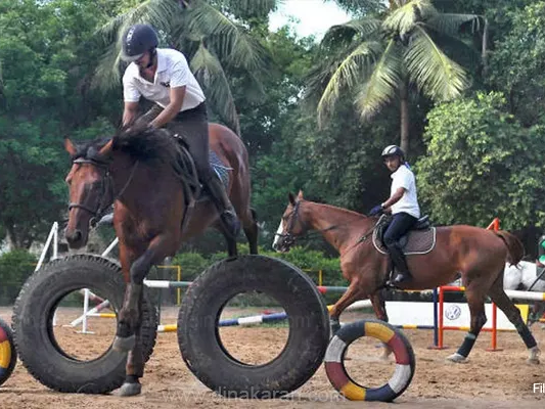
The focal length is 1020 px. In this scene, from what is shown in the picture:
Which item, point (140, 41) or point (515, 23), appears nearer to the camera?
point (140, 41)

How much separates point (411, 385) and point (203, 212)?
8.49 ft

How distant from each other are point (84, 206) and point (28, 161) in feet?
76.3

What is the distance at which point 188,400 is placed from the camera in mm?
7593

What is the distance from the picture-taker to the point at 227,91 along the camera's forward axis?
28.8 m

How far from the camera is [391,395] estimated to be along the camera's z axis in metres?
7.78

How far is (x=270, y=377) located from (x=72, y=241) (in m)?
1.82

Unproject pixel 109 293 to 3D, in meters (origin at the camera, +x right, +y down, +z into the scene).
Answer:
(-1.29, 0.71, 8.04)

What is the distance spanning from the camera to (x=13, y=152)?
30273mm

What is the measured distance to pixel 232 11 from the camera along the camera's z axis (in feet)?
103

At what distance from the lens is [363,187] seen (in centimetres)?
3056

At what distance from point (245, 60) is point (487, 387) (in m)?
21.1

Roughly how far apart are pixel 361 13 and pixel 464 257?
63.8ft

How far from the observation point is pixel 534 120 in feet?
90.8

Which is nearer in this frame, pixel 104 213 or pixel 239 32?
pixel 104 213

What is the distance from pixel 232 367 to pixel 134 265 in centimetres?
111

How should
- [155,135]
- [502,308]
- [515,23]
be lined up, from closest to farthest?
[155,135], [502,308], [515,23]

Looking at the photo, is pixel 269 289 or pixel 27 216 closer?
pixel 269 289

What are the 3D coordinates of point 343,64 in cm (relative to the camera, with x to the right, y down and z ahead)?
(192, -380, 2781)

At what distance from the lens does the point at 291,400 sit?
25.2ft

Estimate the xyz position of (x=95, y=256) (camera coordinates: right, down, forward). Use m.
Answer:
(-1.43, 0.42, 8.21)

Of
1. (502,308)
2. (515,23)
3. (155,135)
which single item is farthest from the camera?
(515,23)

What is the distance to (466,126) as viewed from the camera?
25.6m
